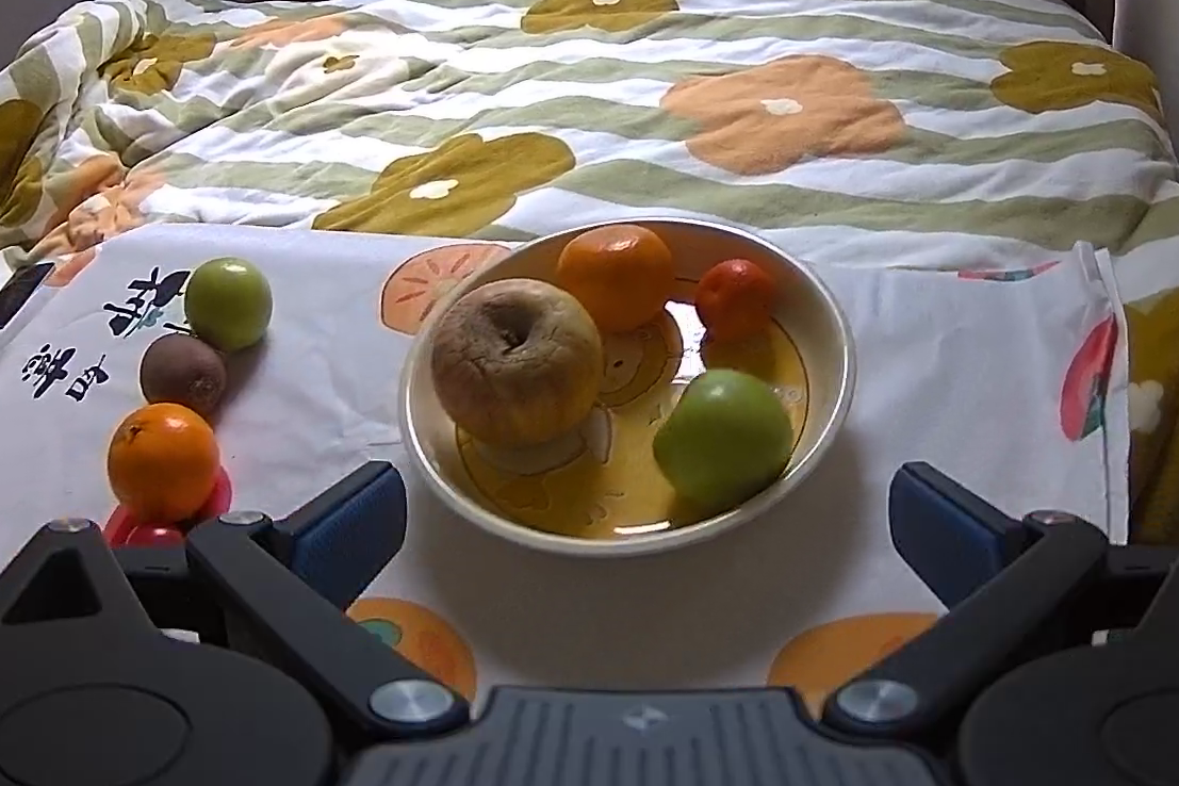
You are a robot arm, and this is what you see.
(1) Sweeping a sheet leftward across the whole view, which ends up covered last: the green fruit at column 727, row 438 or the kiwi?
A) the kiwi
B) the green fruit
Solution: A
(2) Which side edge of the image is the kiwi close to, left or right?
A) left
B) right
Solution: A
